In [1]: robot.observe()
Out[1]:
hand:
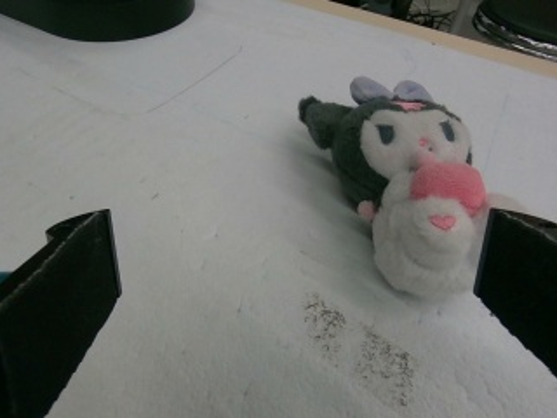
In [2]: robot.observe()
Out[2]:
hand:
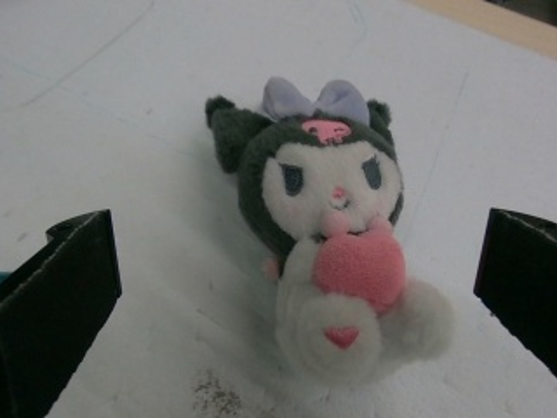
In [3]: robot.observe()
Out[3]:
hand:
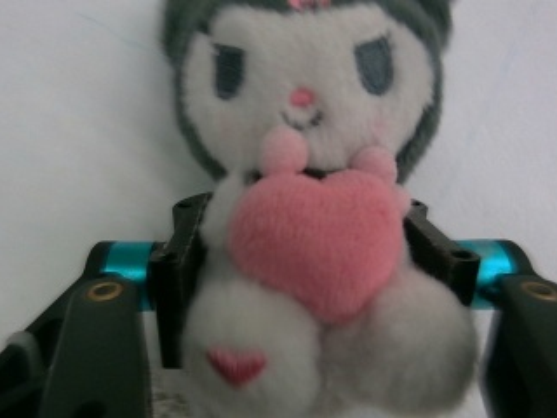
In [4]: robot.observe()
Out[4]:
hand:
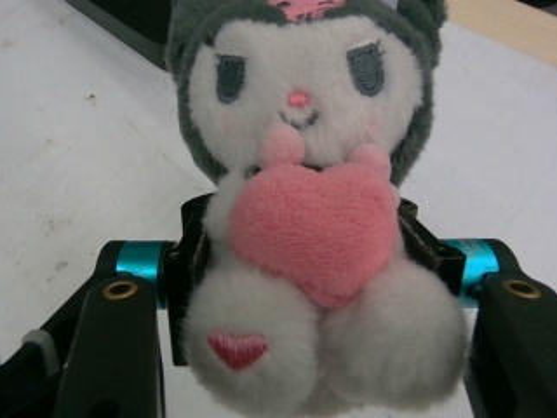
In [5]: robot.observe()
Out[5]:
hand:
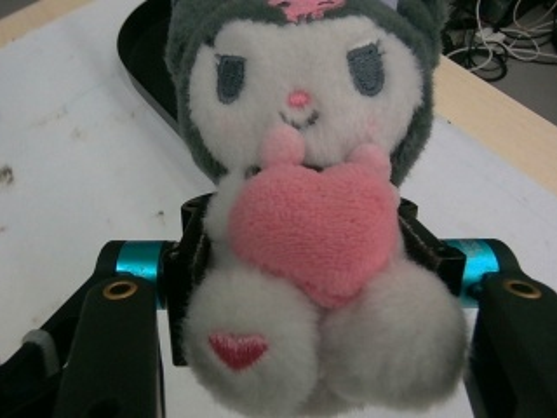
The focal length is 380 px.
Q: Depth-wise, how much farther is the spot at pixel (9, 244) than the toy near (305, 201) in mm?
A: 238mm
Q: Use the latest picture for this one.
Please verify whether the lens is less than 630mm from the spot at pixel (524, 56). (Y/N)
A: N
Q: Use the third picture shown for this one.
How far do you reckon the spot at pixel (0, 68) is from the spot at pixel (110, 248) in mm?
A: 93mm
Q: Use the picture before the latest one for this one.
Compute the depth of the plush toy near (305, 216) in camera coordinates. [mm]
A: 56mm
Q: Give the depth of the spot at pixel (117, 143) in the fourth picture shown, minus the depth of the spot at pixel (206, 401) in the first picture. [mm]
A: 139mm
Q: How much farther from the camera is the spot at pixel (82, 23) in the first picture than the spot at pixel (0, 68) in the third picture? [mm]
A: 176mm
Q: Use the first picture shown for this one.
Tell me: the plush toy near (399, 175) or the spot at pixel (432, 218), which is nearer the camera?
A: the spot at pixel (432, 218)
